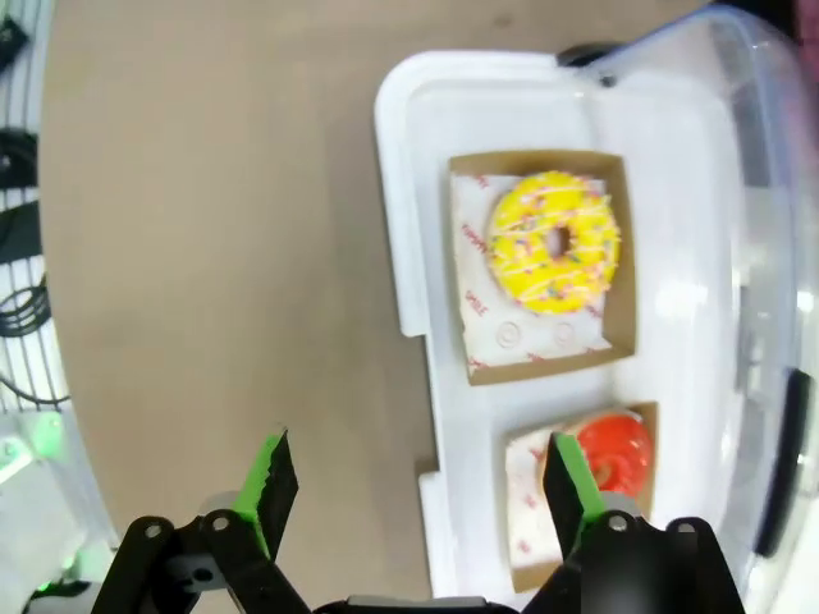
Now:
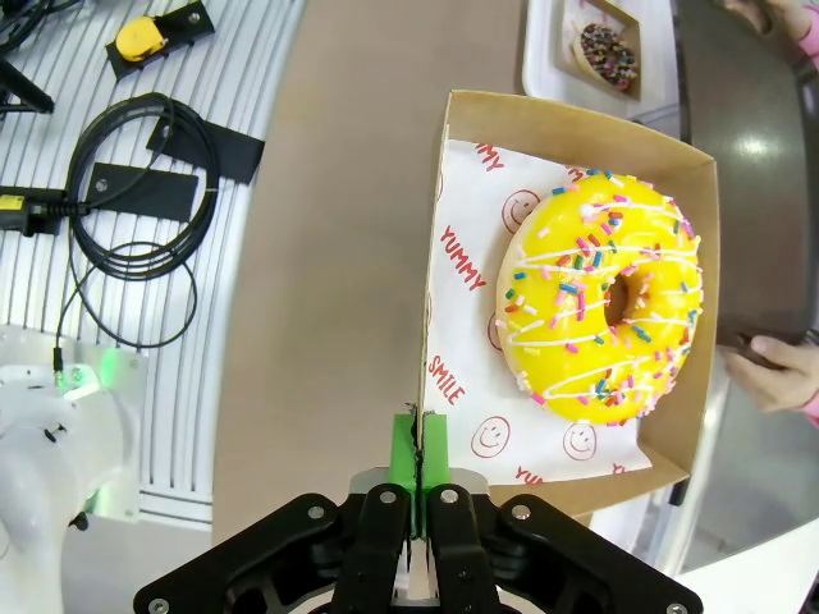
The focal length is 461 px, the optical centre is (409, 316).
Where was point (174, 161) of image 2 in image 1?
[22, 191]
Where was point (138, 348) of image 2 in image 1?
[55, 404]
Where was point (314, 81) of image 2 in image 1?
[75, 36]
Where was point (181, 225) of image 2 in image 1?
[41, 259]
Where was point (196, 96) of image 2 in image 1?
[27, 115]
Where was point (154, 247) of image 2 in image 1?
[32, 291]
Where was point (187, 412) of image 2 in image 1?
hidden
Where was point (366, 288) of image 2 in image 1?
[198, 275]
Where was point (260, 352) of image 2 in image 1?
[106, 399]
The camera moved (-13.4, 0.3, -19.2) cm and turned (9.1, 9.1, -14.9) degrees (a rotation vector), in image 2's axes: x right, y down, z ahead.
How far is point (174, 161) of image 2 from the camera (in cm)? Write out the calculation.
Match in image 1: (22, 191)
Lens distortion: too large to triangulate
Depth by eye ≈ 50.8 cm
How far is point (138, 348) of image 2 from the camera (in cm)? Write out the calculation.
Match in image 1: (55, 404)
Lens distortion: too large to triangulate
Depth by eye ≈ 51.9 cm
